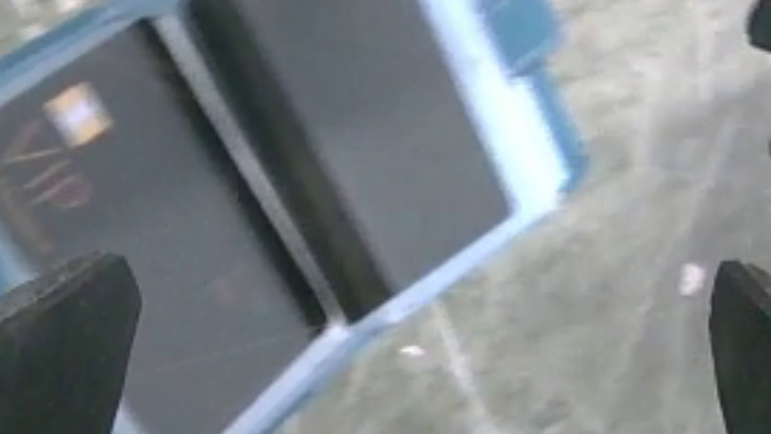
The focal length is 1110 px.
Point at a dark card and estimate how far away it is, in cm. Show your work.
Position in the image: (103, 160)
Edges: (44, 81), (250, 401)
Apparent size = √((250 − 44)² + (401 − 81)²) = 381 px
Actual size ≈ 8.4 cm
Distance from the camera = focal length × actual size / apparent size = 1110 × 8.4 / 381 = 24.5 cm
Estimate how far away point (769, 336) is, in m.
0.123
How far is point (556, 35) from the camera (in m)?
0.294
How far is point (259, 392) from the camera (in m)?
0.254
